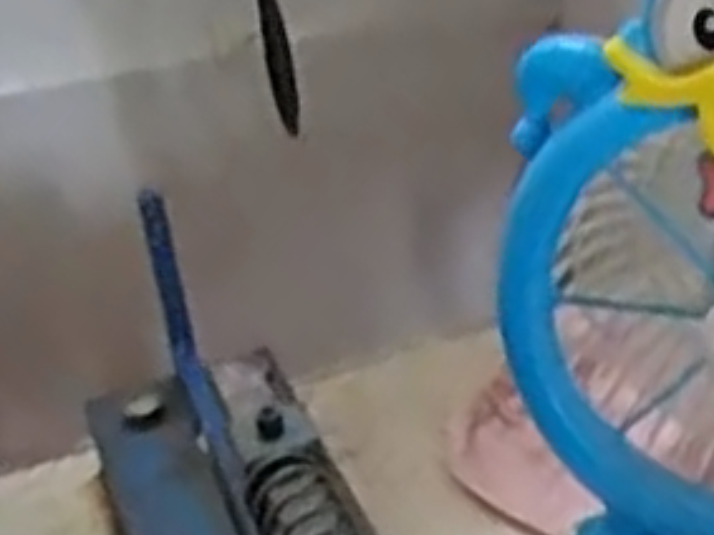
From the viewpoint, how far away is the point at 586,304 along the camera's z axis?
80.1 centimetres

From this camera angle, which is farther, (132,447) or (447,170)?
(447,170)

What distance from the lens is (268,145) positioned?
1.31 metres

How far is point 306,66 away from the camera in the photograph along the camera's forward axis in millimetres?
1273

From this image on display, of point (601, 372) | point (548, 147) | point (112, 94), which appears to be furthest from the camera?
point (112, 94)

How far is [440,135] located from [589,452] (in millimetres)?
682

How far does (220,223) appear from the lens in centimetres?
133.0

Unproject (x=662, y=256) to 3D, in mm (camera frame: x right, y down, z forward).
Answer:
(152, -5, 810)

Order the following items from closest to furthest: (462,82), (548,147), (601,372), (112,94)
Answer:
(548,147) → (601,372) → (112,94) → (462,82)

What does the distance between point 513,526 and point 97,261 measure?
1.685 ft

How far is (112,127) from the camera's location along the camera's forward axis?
1204 millimetres

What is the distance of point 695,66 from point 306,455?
0.700 ft

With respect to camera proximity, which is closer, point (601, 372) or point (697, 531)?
point (697, 531)

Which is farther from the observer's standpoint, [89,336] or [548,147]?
[89,336]

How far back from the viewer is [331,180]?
1372mm

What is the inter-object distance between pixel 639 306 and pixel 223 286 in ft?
1.10

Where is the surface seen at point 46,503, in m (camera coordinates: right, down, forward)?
(-0.167, 0.128, 0.922)

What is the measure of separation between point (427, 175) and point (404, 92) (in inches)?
3.67

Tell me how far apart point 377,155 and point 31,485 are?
1.731 feet

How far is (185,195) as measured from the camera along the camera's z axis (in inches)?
50.63

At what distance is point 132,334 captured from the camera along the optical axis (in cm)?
125.3

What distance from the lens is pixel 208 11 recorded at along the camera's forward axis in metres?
1.19

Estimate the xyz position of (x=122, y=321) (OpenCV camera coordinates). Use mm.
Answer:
(-173, 40, 1246)
